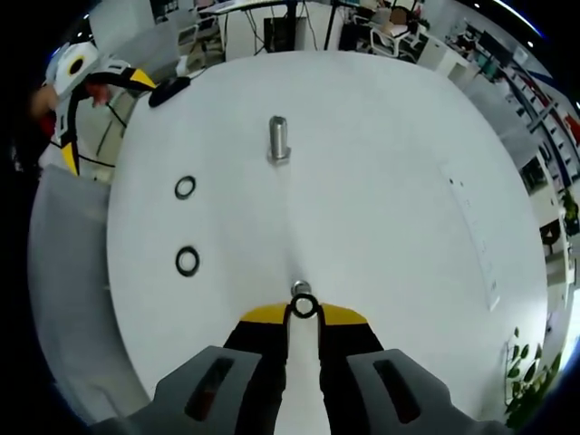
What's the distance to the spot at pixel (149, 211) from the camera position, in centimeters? around 20.7 centimeters
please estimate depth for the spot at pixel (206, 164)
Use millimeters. around 233 millimeters
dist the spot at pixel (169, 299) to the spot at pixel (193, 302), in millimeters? around 35 millimeters
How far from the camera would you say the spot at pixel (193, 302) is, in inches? around 7.0 inches
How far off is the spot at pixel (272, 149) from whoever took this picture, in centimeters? around 22.0 centimeters
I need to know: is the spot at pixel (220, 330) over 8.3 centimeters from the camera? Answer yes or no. yes
